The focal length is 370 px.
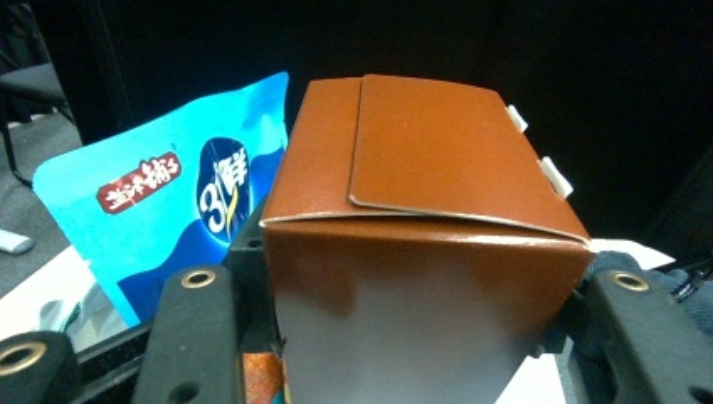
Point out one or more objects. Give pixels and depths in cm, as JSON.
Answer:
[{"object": "carton", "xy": [421, 278], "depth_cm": 6.6}, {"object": "pouch", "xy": [170, 209], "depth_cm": 17.2}]

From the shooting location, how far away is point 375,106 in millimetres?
92

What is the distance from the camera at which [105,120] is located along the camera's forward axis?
1234mm

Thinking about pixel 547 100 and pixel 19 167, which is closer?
pixel 547 100

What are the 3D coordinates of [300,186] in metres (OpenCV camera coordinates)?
(-0.010, -0.003, 0.067)

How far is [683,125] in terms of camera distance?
0.92 m

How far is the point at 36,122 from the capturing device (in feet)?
6.54

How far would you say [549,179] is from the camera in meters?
0.07

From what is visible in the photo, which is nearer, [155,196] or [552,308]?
[552,308]

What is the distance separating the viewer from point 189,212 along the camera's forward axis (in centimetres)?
18.4

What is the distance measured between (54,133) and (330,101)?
2435 millimetres

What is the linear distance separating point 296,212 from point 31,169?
2157 millimetres

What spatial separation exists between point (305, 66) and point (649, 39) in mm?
816

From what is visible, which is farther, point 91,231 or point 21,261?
point 21,261

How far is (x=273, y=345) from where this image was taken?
0.08 m

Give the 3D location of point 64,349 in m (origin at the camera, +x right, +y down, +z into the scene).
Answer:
(-0.045, 0.023, 0.056)

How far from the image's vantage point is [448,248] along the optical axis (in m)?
0.06
